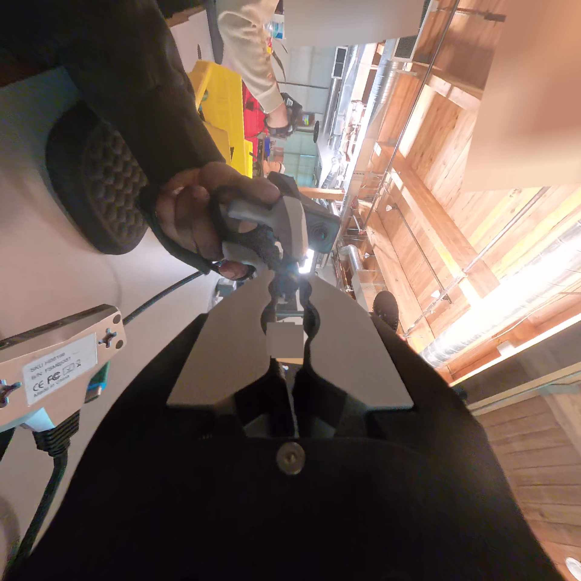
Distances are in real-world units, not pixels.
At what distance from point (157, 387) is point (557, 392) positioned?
2966mm

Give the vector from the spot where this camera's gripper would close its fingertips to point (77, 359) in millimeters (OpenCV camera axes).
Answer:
(-134, 52, 9)

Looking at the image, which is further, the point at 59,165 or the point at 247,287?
the point at 59,165

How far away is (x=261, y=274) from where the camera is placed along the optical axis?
4.81 inches

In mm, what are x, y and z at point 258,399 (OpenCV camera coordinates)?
(-9, 32, 71)

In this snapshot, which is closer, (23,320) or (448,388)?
(448,388)

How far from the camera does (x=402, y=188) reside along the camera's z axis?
12.877 ft

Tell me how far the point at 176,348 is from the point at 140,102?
224 millimetres

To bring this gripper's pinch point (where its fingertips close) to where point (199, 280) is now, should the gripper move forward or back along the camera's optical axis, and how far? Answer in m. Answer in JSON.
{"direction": "forward", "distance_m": 0.477}

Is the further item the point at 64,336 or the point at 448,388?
the point at 64,336

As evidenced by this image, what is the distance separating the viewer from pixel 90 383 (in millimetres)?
179

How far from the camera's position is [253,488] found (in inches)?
1.79

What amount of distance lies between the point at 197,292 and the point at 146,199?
44.0 cm

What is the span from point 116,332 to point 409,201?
4231 mm

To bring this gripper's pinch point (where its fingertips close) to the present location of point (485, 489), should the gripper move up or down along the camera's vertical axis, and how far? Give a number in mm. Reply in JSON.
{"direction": "down", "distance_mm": 48}

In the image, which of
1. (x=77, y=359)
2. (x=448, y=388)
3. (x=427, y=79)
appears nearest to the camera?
(x=448, y=388)

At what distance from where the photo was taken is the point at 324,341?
0.273 ft

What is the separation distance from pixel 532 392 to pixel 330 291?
10.042ft

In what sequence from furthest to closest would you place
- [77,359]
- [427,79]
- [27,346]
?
[427,79], [77,359], [27,346]

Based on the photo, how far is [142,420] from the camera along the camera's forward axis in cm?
6.0

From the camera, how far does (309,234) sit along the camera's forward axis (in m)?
0.267

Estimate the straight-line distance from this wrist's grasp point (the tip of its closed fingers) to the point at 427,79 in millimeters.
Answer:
4826

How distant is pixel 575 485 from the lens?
6.492ft

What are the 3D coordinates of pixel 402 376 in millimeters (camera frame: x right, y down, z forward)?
(33, 25, 72)

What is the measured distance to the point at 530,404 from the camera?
7.666 ft

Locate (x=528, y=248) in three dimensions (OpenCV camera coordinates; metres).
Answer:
(2.323, -0.409, 2.380)

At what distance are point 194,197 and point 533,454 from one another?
11.642 feet
